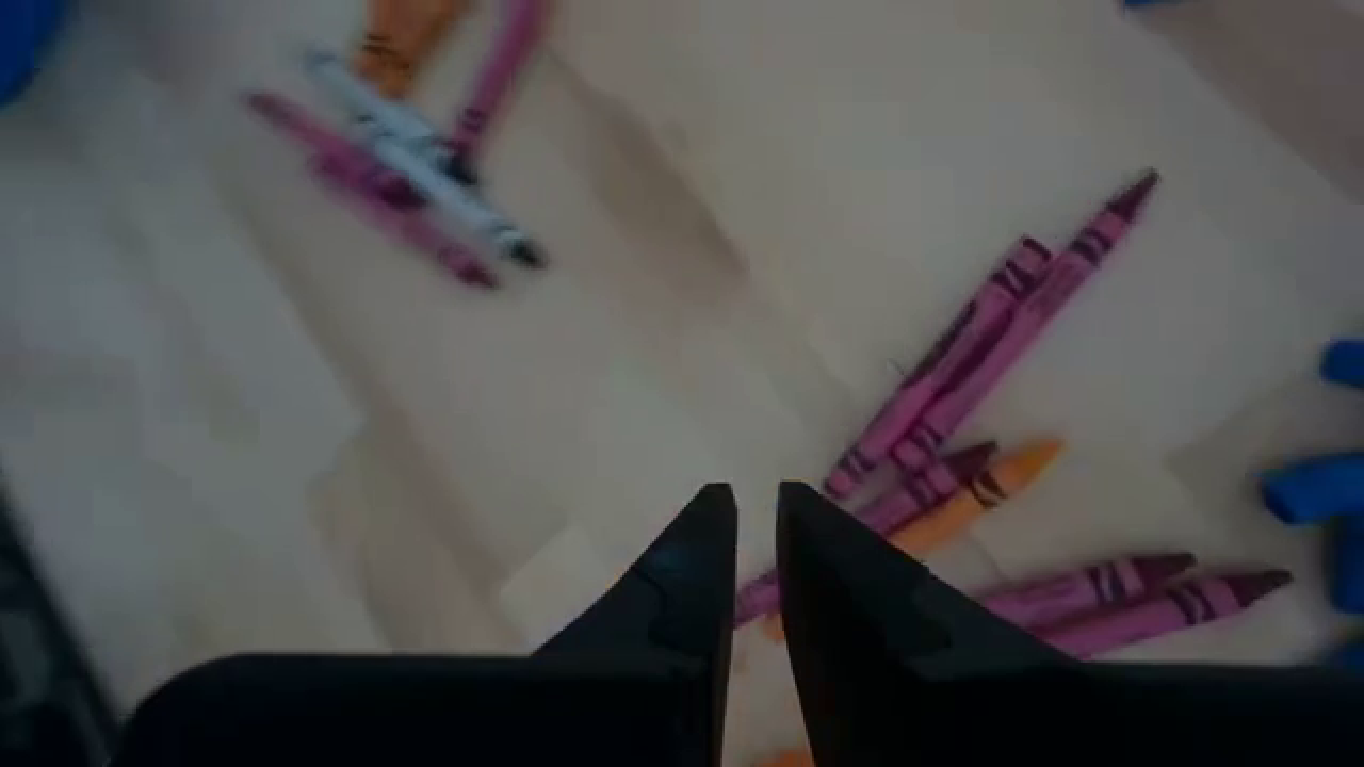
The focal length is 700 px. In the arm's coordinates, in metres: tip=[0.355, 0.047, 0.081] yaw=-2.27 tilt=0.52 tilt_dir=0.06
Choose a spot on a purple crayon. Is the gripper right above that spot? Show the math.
Purple crayon: pixel (934, 482)
Where the gripper would land: (845, 456)
Gap right in the picture ≈ 0.024 m
Gap up in the picture ≈ -0.006 m
Picture right, in the arm's axes = (cos(yaw), sin(yaw)) = (cos(-2.27), sin(-2.27)) = (-0.644, -0.765)
Picture up, in the arm's axes = (-sin(yaw), cos(yaw)) = (0.765, -0.644)
Move = gap right × picture right + gap up × picture up = 0.024 × (-0.644, -0.765) + (-0.006) × (0.765, -0.644) = (-0.020, -0.014) m
Goal = tip + move = (0.355, 0.047) + (-0.020, -0.014) = (0.335, 0.033) m
Length of the move = √((-0.020)² + (-0.014)²) = 0.024 m
Lined up (within 0.02 m)? 0.024 ≥ 0.02, so no
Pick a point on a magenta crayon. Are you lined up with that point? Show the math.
Magenta crayon: pixel (1011, 284)
Where the gripper would land: (845, 456)
Gap right in the picture ≈ 0.042 m
Gap up in the picture ≈ 0.045 m
Picture right, in the arm's axes = (cos(yaw), sin(yaw)) = (cos(-2.27), sin(-2.27)) = (-0.644, -0.765)
Picture up, in the arm's axes = (-sin(yaw), cos(yaw)) = (0.765, -0.644)
Move = gap right × picture right + gap up × picture up = 0.042 × (-0.644, -0.765) + 0.045 × (0.765, -0.644) = (0.007, -0.061) m
Goal = tip + move = (0.355, 0.047) + (0.007, -0.061) = (0.362, -0.014) m
Length of the move = √(0.007² + (-0.061)²) = 0.061 m
Lined up (within 0.02 m)? 0.061 ≥ 0.02, so no
